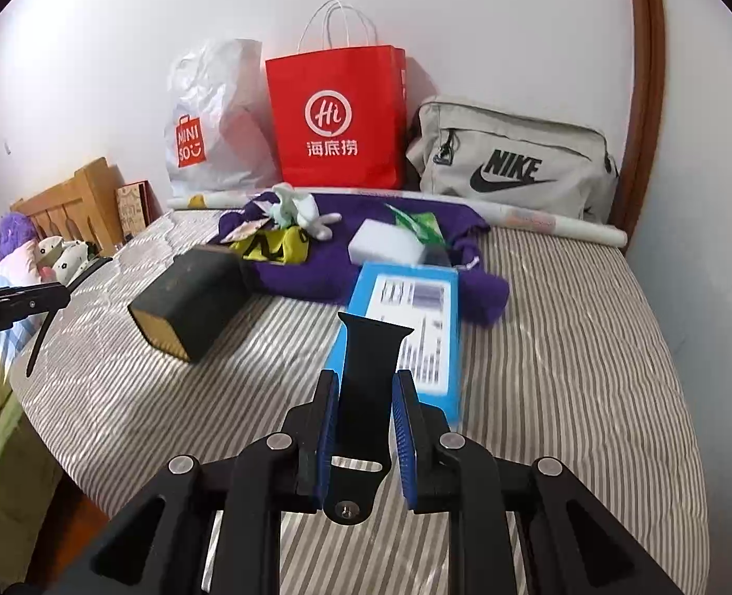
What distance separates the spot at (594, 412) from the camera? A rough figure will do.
22 centimeters

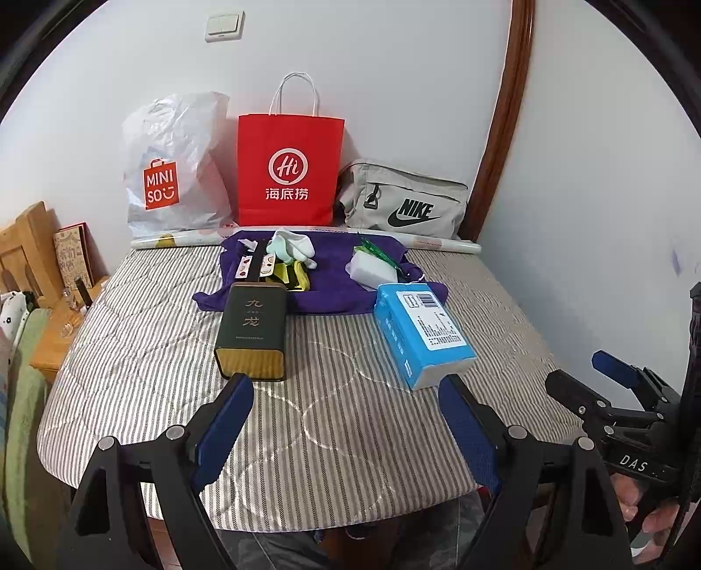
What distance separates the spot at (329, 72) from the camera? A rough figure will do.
47 centimeters

